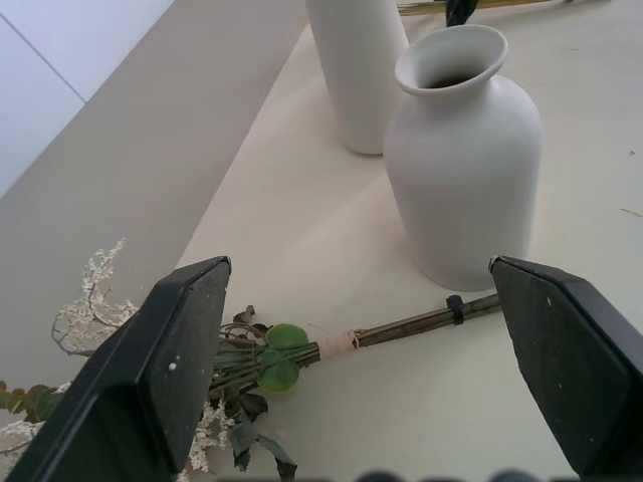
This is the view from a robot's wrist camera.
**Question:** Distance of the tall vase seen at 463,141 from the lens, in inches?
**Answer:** 6.8 in.

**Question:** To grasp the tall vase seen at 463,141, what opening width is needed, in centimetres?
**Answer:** 7.4 cm.

